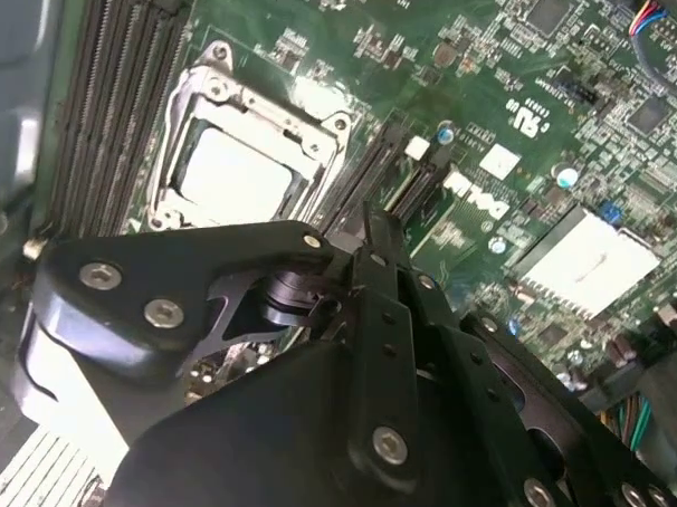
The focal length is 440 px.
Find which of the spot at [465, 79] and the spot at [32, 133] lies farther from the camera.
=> The spot at [32, 133].
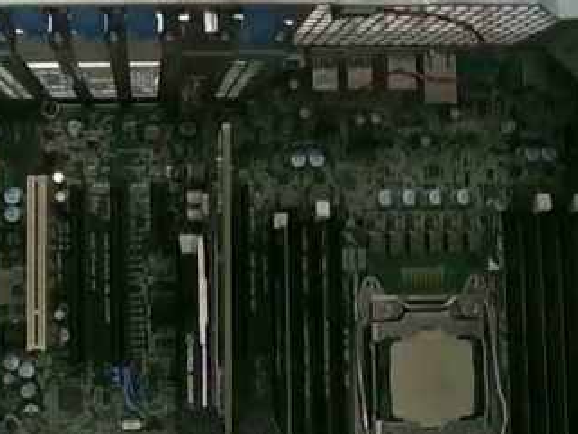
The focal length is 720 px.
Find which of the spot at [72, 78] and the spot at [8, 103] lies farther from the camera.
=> The spot at [8, 103].
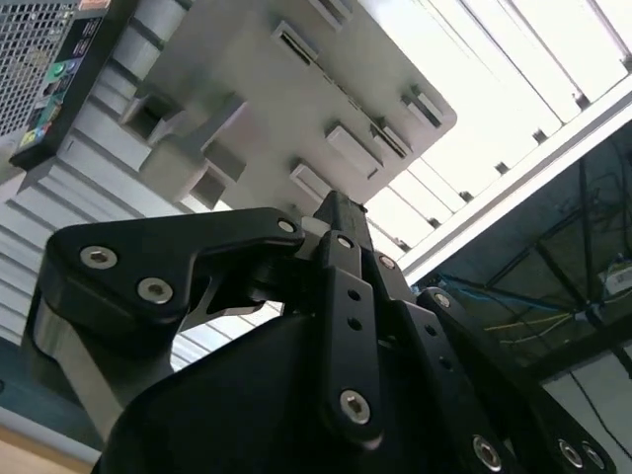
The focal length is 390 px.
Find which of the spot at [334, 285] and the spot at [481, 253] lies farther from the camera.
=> The spot at [481, 253].
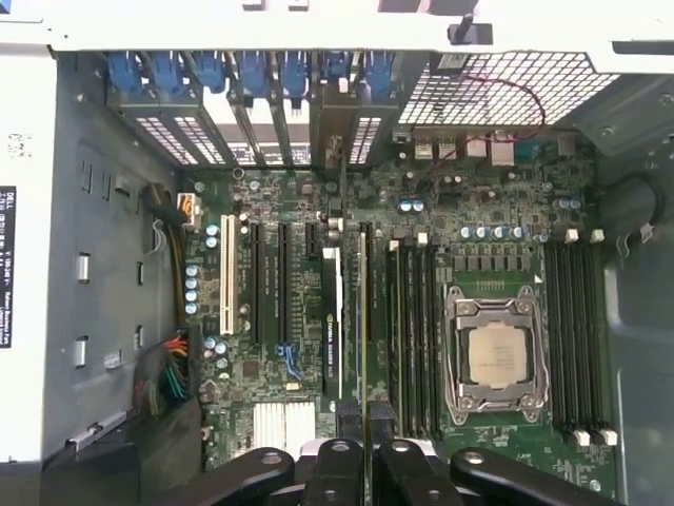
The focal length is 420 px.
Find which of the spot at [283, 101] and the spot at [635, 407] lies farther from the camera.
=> The spot at [635, 407].
